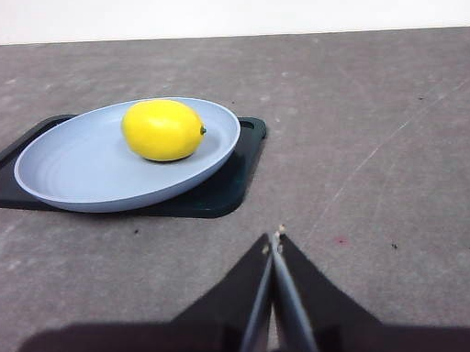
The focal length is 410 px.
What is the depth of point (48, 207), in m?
0.362
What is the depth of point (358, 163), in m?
0.387
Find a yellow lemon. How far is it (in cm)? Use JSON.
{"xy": [162, 129], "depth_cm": 36.0}
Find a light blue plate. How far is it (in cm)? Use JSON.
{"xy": [73, 175], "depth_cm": 38.3}
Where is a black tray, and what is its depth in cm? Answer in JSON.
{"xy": [229, 186], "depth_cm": 36.1}
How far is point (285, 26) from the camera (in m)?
0.754
